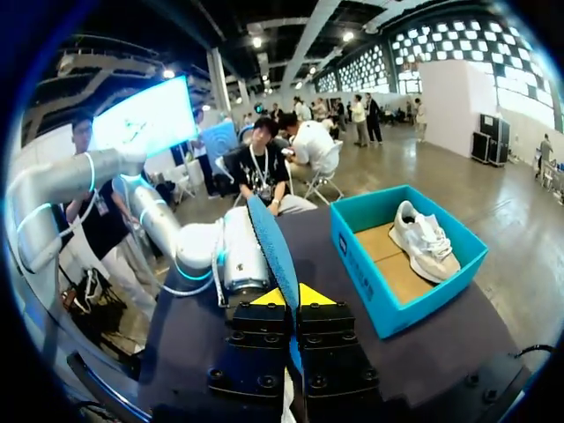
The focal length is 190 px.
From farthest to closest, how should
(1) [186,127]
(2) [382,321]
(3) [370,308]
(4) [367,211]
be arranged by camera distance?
(1) [186,127]
(4) [367,211]
(3) [370,308]
(2) [382,321]

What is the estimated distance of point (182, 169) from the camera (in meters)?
3.85

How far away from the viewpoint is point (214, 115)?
4.63 m

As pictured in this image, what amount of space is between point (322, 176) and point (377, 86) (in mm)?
6116

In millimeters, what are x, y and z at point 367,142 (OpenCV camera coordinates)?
(1902, -1952, 4327)

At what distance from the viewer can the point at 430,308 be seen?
27.7 cm

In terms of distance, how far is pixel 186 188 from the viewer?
372.5 cm

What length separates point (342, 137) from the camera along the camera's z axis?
5.51 m

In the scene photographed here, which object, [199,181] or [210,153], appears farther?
[199,181]

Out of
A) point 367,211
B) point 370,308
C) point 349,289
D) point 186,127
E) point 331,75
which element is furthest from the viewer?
point 331,75

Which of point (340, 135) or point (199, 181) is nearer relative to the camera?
point (199, 181)

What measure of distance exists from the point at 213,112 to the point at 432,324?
6.18 m

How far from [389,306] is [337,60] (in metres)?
8.26

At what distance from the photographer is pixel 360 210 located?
566 millimetres

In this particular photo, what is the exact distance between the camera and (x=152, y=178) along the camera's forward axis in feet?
8.41

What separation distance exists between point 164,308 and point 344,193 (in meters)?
2.44

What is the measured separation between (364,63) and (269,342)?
26.585 feet

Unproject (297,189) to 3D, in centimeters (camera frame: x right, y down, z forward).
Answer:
(4.1, -37.1, 254.9)

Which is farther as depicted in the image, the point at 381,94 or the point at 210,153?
the point at 381,94

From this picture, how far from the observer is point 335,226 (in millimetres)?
525

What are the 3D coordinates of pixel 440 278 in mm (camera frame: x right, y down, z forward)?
(356, 152, 331)

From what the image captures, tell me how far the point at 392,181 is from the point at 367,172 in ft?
1.76

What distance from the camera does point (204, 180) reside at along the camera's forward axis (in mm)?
3294
